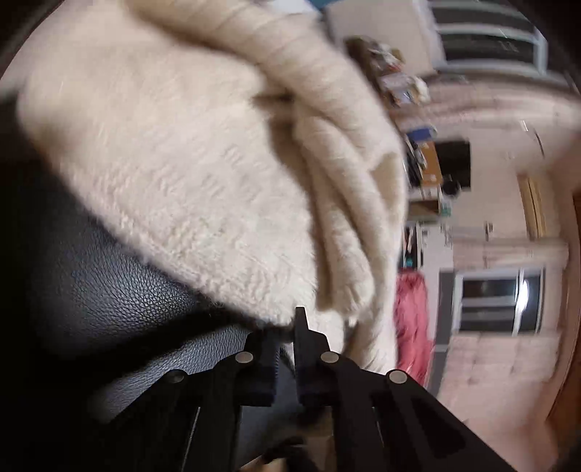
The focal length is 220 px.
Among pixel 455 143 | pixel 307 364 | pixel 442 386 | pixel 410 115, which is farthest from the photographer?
pixel 442 386

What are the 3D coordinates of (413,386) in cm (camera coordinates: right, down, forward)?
(4.2, 4.3, 5.5)

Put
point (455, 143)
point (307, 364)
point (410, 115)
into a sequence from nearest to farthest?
point (307, 364) → point (410, 115) → point (455, 143)

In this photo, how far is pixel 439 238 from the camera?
212.5 centimetres

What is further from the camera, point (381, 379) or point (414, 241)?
point (414, 241)

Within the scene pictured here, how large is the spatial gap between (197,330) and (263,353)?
1.32 inches

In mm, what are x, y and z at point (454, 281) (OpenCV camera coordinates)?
(1998, 321, 2077)

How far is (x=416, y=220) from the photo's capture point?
238.8cm

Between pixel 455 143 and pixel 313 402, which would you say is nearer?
pixel 313 402

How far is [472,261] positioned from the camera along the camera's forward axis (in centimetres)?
195.1

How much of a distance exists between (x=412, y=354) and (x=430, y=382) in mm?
2166

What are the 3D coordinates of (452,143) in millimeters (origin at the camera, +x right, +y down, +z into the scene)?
(1574, -1042, 1480)

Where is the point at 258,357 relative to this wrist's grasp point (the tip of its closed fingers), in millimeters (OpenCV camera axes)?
(-10, 3, -55)

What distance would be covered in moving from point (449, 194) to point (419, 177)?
28.74 inches

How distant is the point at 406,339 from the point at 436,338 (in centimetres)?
202.7

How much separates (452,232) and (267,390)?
9.511ft

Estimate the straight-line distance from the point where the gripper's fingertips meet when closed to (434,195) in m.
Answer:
2.237

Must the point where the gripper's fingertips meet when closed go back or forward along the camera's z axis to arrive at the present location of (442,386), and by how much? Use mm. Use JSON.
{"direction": "forward", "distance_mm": 1772}

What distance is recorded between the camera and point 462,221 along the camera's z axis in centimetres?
202.9

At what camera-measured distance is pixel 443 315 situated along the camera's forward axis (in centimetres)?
207.0

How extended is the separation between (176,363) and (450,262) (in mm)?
2782

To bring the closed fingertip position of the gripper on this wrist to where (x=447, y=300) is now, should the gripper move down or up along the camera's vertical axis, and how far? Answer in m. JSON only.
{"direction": "down", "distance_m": 0.500}

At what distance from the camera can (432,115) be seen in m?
1.016

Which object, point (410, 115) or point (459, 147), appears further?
point (459, 147)

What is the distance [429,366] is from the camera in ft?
6.634

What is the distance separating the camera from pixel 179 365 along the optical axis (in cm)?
8.1

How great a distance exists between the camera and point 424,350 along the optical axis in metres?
1.857
